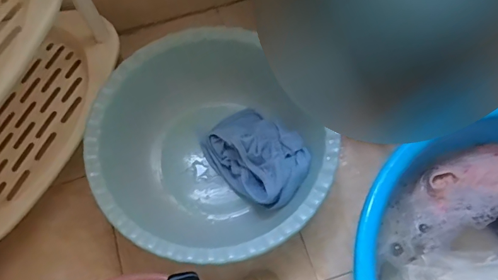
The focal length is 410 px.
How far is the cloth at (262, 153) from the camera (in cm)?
69.9
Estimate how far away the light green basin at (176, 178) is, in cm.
68.0
